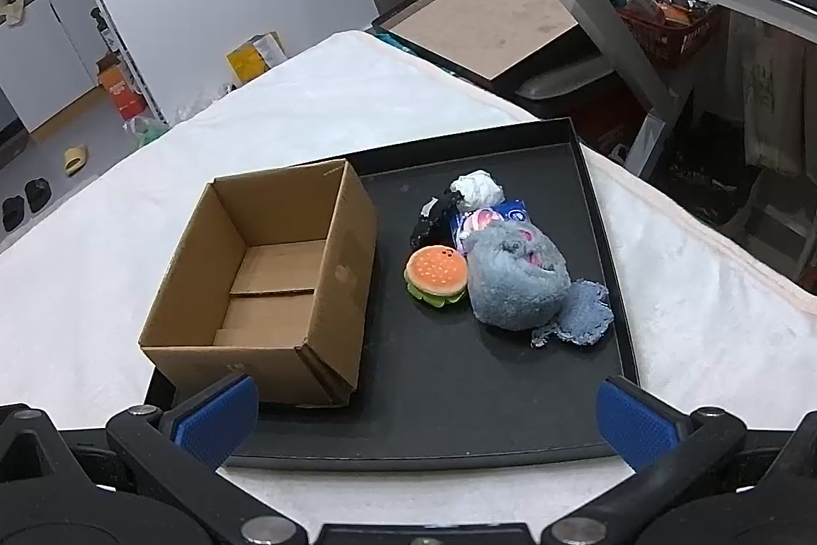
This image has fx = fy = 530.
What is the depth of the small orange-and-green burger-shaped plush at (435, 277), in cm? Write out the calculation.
Actual span ≈ 5.3 cm
Opposite edges: (433, 245), (437, 308)
Span in the image = √((437 - 433)² + (308 - 245)²) = 63 px
Distance from the camera = focal length · actual span / span in the image = 530 · 5.3 / 63 = 44.6 cm
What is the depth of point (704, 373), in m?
0.338
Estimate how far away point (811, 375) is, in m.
0.298
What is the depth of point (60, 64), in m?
2.151
